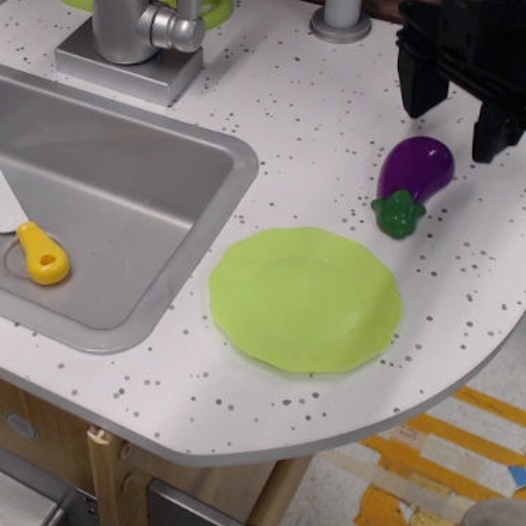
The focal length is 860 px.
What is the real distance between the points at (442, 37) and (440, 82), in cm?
6.0
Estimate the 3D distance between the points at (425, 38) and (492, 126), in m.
0.067
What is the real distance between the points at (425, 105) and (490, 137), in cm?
6.6
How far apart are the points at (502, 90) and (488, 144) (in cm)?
3.3
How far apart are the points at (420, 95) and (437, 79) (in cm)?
1.4
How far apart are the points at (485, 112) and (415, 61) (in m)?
0.055
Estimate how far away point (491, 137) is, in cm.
46.4
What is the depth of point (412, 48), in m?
0.488
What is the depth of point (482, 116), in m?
0.461
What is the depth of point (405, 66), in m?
0.501
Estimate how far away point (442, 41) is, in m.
0.464
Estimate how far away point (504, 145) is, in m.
0.489
